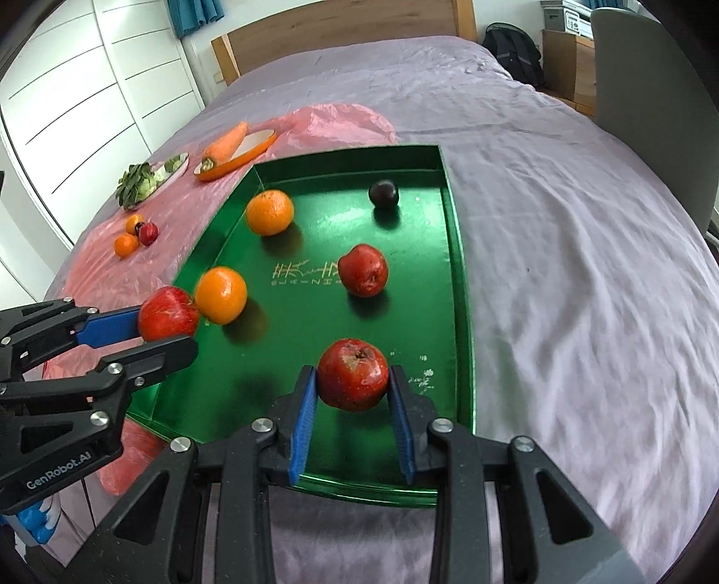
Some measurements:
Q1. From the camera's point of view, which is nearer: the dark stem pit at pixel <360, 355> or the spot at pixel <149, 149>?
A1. The dark stem pit at pixel <360, 355>.

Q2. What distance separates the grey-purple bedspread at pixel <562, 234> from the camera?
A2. 178 mm.

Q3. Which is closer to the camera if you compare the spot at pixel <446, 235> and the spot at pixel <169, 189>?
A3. The spot at pixel <446, 235>.

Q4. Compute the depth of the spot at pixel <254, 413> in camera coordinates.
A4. 152 mm.

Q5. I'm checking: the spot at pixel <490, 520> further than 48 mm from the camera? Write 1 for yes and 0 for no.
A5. 1

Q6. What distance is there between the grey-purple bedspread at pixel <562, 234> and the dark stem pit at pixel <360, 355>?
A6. 203 mm.

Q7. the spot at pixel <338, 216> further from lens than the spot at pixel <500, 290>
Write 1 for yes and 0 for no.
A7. 1

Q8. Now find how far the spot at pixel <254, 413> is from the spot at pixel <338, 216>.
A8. 178 mm.

